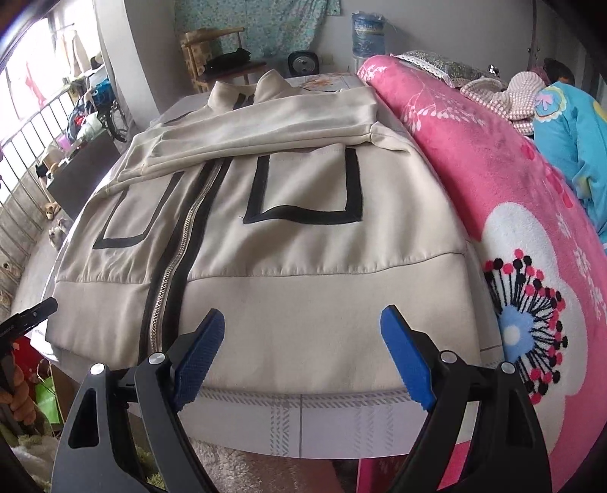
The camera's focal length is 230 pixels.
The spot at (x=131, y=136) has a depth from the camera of 1.374 m.
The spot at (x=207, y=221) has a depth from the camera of 0.225 m.
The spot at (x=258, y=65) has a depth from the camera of 1.062 m.
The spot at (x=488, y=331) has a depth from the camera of 0.122 m.
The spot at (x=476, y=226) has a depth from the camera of 0.183 m.
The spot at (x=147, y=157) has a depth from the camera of 0.301 m.
